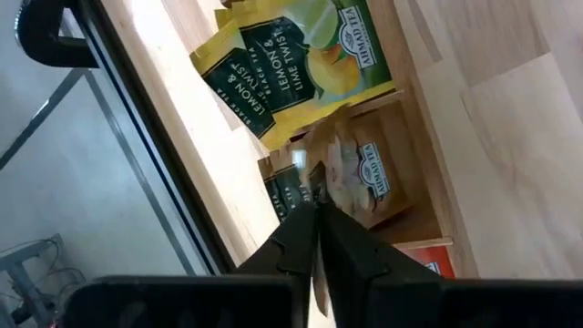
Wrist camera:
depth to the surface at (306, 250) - 70 millimeters
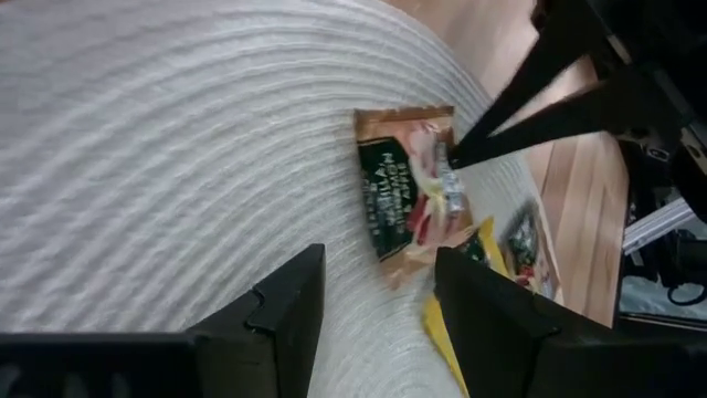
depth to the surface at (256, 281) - 106 millimeters
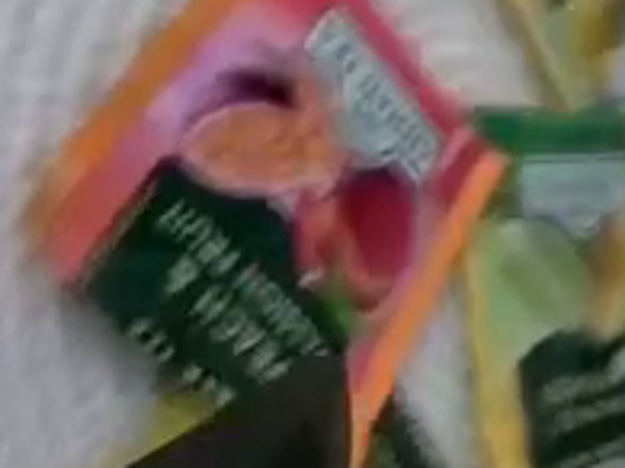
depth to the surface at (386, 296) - 178 millimeters
